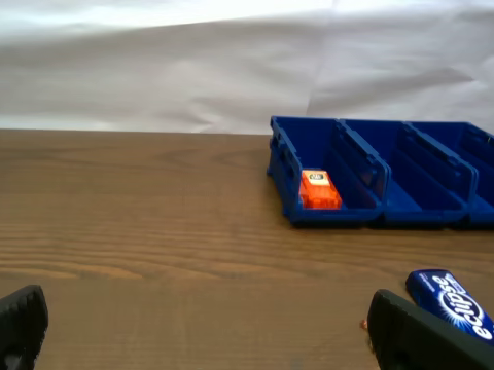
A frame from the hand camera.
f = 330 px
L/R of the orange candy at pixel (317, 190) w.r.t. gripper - right
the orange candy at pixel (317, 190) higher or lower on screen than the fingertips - higher
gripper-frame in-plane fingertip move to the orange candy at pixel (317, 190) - right by 121 mm, down by 110 mm
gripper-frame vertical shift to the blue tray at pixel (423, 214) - down by 124 mm
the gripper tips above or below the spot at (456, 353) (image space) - above
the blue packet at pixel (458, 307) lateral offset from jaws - right by 202 mm
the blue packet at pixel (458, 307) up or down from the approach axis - down
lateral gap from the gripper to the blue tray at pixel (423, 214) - right by 237 mm
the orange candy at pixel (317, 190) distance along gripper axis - 294 mm
